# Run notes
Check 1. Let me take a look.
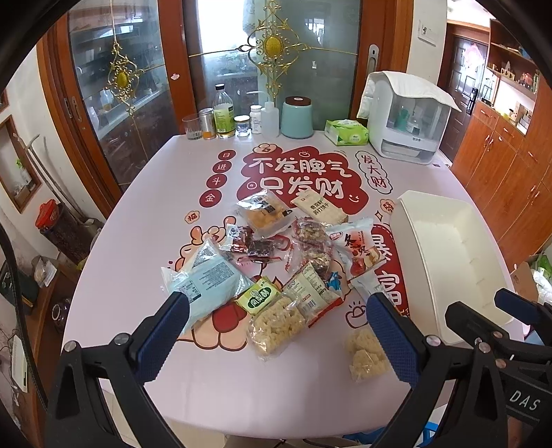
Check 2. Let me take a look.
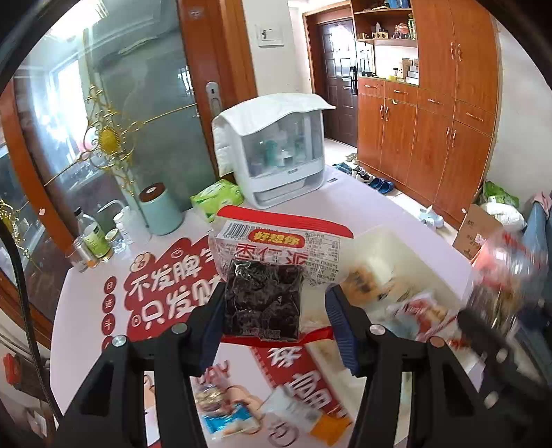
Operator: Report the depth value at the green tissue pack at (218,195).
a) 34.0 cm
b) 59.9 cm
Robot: b
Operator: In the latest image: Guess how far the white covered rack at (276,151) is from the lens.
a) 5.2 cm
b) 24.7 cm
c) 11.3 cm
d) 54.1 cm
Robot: d
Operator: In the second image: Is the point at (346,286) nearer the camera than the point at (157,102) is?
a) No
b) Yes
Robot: b
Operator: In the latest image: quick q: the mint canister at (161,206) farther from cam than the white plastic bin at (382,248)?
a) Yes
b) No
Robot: a
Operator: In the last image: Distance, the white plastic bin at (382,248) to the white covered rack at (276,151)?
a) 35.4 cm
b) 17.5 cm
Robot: a
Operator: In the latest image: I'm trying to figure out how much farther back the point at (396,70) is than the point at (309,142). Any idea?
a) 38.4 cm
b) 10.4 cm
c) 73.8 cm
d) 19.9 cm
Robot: c
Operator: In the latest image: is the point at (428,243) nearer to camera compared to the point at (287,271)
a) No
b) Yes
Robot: a
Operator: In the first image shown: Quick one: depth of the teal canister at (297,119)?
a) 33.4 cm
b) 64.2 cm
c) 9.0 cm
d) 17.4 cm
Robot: b
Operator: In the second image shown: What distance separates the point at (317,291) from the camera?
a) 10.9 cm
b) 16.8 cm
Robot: a
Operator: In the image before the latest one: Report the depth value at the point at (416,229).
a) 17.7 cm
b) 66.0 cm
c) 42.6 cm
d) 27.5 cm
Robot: c
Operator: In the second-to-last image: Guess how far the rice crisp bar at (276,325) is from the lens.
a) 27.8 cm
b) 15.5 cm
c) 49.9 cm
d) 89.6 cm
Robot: a
